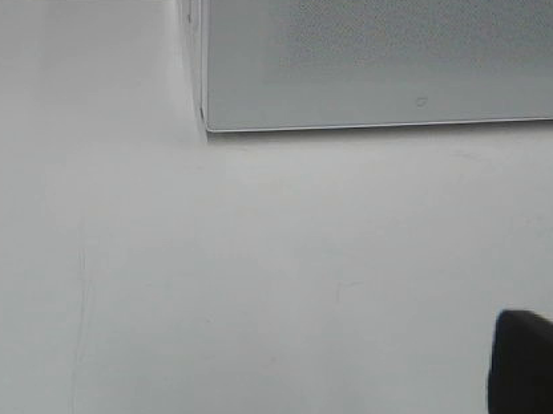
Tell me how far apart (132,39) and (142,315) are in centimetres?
32.1

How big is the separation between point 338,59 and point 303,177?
9.4cm

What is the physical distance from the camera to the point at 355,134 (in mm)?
555

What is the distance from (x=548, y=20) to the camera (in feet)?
1.594

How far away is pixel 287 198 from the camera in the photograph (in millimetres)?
498

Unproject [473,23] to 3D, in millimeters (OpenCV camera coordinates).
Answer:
(139, -131, 479)

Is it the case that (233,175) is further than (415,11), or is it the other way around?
(233,175)

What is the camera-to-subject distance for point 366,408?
390 millimetres

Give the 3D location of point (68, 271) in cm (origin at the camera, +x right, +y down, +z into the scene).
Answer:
(-14.2, 4.4, 44.2)

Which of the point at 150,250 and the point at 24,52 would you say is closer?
the point at 150,250

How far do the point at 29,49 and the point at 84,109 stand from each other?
10.9 centimetres

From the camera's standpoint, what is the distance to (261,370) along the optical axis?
401mm

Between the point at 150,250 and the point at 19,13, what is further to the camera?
the point at 19,13

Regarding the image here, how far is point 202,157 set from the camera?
0.527 meters

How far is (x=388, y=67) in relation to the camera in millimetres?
499

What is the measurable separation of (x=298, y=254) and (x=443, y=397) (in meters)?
0.133

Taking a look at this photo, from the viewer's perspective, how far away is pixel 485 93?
0.533 m
